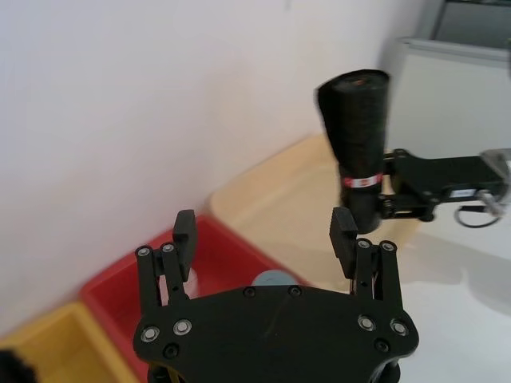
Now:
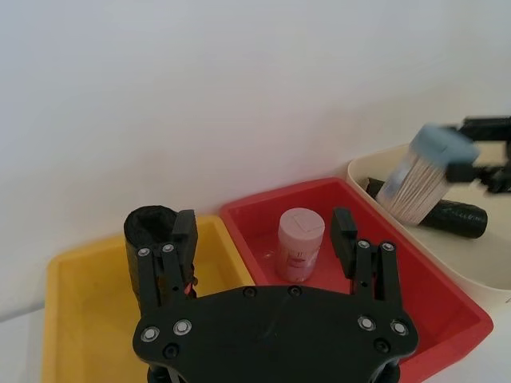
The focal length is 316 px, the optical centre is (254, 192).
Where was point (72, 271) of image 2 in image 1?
out of view
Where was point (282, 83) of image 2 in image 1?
[110, 142]
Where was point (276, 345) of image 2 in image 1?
on the gripper
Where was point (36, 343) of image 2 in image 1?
out of view
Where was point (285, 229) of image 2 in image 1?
hidden
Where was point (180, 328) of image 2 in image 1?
on the gripper
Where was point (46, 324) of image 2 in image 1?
out of view
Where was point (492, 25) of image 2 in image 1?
[304, 49]
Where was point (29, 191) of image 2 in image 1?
out of view
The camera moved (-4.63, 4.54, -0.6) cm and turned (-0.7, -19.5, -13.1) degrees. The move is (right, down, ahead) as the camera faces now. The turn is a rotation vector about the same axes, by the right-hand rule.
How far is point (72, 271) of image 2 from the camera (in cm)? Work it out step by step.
In image 1: out of view, so can't triangulate
Estimated depth ≈ 32.2 cm
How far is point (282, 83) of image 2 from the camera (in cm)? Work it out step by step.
In image 1: (110, 142)
Lens distortion: small
Without the rotation = (110, 142) rotated by (0.7, 19.5, 13.1) degrees = (239, 125)
Shift in x = 239 - 282 = -43 px
Pixels from centre = 239 - 254 = -15 px
Depth = (focal length × move right - pixels from centre × move ahead) / shift = (316 × (-4.63) - (-15) × (-0.6)) / (-43) = (-1463.08 - 9) / (-43) = -1472.08 / (-43) = 34.2 cm
